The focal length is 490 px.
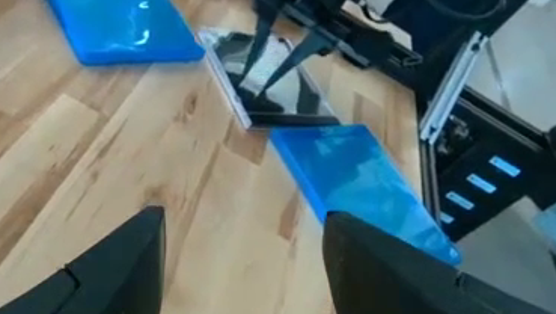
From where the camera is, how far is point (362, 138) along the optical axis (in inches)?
22.61

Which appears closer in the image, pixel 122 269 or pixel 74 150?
pixel 122 269

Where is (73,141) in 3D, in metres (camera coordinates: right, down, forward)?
(-0.158, -0.012, 0.358)

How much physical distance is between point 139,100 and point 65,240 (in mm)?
164

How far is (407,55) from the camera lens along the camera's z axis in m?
0.769

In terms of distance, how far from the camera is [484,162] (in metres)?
0.811

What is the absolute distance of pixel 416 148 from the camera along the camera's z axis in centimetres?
65.4

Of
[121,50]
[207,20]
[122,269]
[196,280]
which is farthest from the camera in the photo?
[207,20]

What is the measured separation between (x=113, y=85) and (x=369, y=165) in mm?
283

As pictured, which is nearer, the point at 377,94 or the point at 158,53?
the point at 158,53

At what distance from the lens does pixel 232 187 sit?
42.3 cm

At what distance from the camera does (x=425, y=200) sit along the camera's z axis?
1.908 ft

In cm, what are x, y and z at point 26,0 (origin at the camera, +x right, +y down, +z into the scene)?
(-23.8, -14.8, 43.0)

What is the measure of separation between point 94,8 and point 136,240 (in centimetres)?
44.6

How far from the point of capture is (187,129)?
442mm

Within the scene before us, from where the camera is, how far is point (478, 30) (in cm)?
67.6

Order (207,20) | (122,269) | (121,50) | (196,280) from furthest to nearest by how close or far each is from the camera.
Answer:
(207,20)
(121,50)
(196,280)
(122,269)

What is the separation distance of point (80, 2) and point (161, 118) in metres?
0.152

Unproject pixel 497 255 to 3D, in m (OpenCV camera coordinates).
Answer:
(0.917, 0.417, 2.207)

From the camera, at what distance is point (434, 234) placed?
52.1 cm

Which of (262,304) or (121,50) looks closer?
(262,304)

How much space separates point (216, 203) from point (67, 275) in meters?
0.336

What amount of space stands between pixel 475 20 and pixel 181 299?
539 mm
